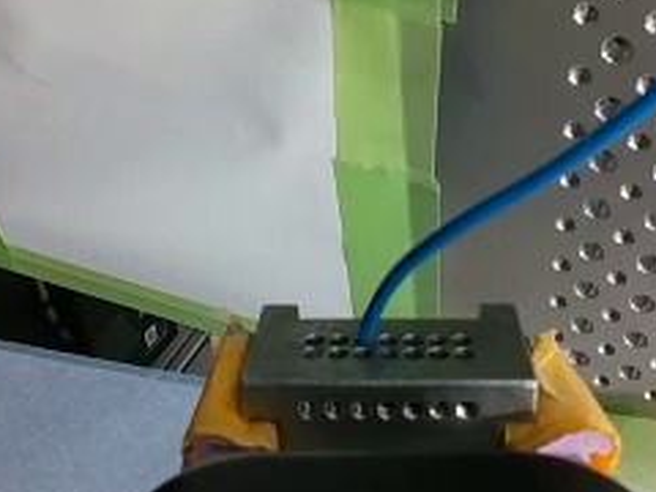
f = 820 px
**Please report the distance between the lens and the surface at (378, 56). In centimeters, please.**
about 28.0 cm

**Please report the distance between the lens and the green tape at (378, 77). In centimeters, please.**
about 28.6 cm

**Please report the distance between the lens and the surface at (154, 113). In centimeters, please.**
about 36.2 cm

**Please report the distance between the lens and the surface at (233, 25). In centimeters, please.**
about 30.5 cm

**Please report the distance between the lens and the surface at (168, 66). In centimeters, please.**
about 33.8 cm

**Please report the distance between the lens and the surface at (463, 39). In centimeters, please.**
about 26.0 cm

